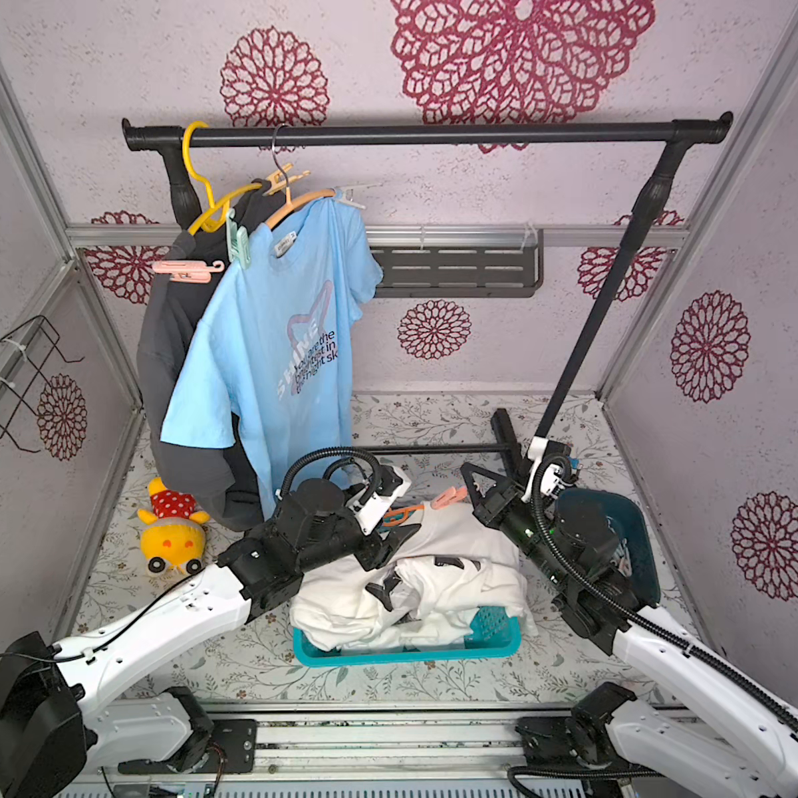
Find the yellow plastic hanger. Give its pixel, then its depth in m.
(217, 214), 0.621 m
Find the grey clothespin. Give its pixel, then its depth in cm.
(348, 196), 68.8 cm
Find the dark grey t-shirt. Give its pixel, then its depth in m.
(218, 490), 0.733 m
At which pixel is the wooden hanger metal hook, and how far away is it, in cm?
(291, 205), 58.7 cm
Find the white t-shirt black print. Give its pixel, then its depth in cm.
(457, 562), 79.7 cm
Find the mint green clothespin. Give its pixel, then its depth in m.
(237, 235), 0.498 m
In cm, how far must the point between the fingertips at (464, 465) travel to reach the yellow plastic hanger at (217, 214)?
47.8
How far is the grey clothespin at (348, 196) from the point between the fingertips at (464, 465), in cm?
41.6
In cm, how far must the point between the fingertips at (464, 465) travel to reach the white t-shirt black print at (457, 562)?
17.1
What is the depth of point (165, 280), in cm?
54.4
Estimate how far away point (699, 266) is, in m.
0.963
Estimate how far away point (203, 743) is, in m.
0.665
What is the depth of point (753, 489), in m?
0.836
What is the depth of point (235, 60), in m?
0.752
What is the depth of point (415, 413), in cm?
121.1
